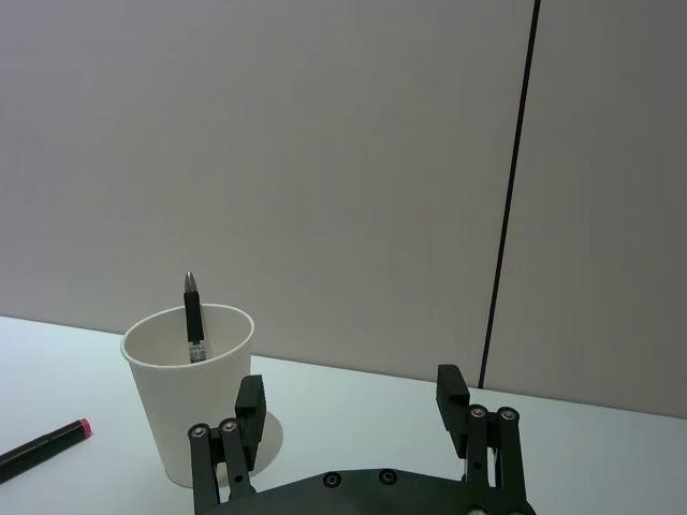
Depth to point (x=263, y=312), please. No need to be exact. 18in
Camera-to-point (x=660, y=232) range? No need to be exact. 13in
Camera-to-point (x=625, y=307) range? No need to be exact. 14in
